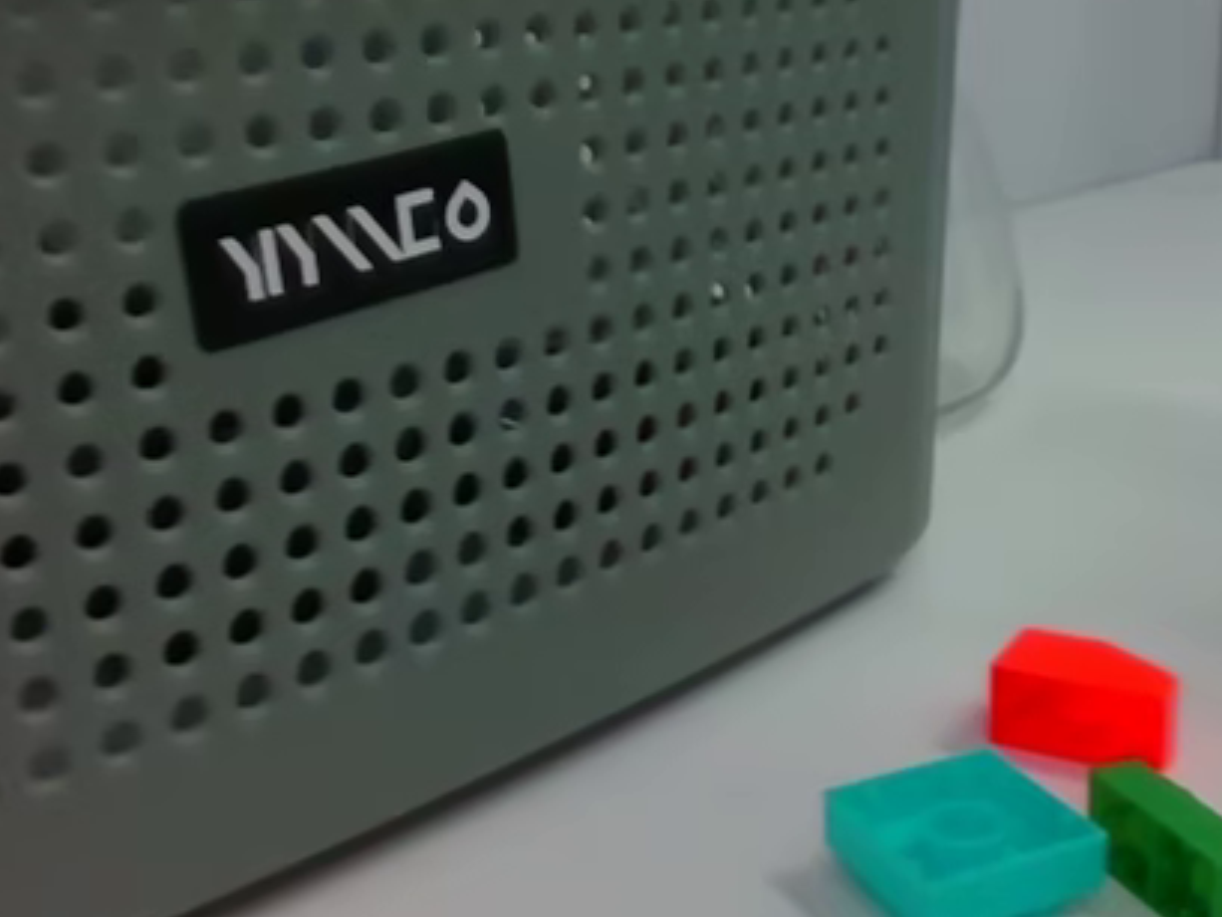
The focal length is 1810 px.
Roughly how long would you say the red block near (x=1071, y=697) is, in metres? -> 0.032 metres
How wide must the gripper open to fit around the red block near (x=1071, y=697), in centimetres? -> 2.3 centimetres
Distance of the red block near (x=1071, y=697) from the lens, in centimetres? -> 32.5 centimetres
